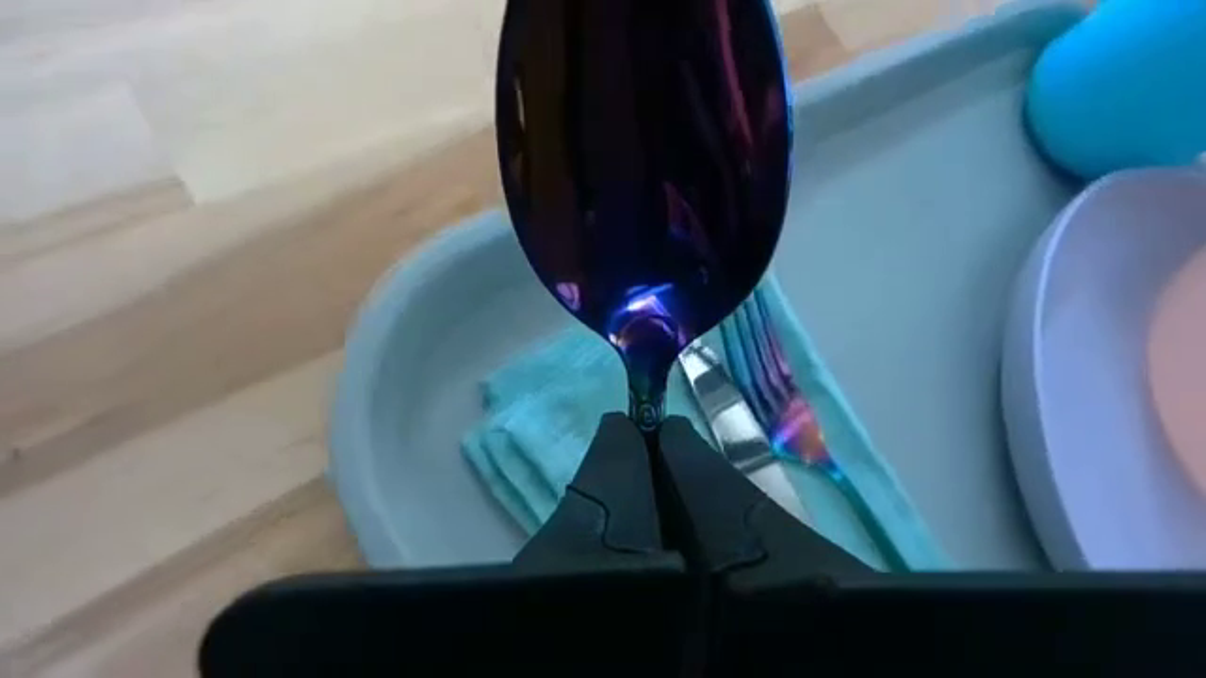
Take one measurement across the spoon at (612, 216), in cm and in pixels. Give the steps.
Physical size ≈ 4.3 cm
Edges: (511, 216), (782, 216)
Size in pixels = 782 - 511 = 271 px
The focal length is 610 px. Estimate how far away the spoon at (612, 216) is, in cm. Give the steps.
Distance from the camera = focal length · physical size / size in pixels = 610 · 4.3 / 271 = 9.7 cm
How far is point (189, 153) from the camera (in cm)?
18.1
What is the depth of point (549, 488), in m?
0.186
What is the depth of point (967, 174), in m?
0.303
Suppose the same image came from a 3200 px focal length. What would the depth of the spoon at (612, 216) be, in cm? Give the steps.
Distance from the camera = focal length · physical size / size in pixels = 3200 · 4.3 / 271 = 50.8 cm
